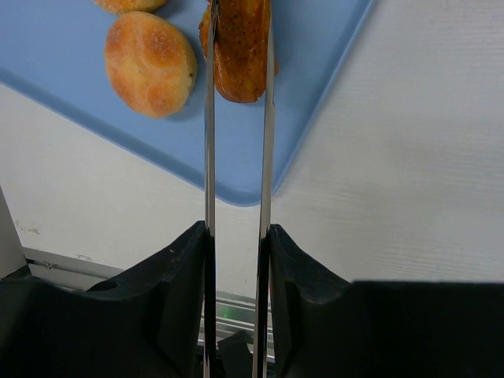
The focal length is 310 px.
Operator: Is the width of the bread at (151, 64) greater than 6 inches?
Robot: No
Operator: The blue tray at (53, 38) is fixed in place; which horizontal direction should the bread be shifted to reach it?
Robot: left
